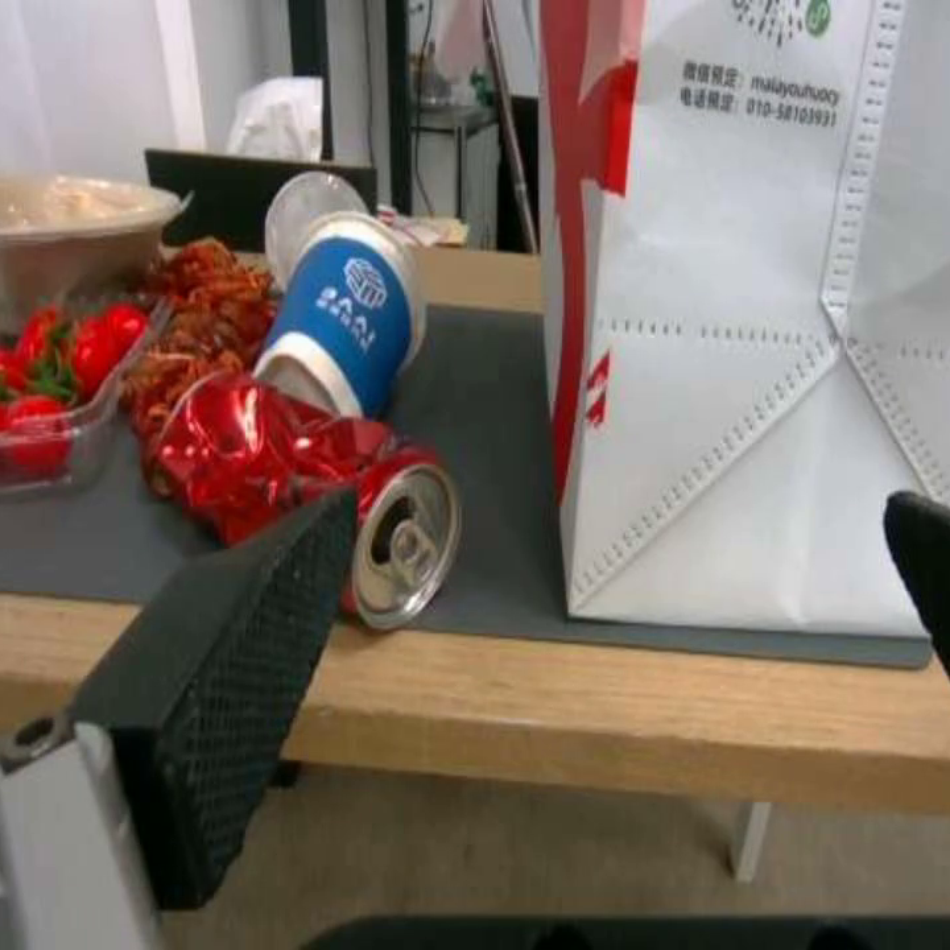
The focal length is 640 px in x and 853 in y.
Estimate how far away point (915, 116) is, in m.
0.210
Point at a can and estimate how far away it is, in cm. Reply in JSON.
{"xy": [348, 327], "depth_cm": 35.6}
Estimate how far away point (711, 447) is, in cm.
24.2
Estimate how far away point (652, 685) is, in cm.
24.1
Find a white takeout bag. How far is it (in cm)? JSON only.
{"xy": [850, 228], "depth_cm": 22.2}
